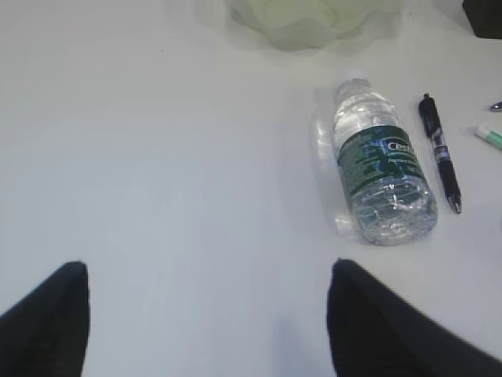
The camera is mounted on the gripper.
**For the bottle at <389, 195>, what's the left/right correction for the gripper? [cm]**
right by 13.9

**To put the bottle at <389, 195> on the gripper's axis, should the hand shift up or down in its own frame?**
down

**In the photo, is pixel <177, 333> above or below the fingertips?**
below

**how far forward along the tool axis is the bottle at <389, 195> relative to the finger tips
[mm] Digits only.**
221

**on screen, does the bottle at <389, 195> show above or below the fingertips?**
above

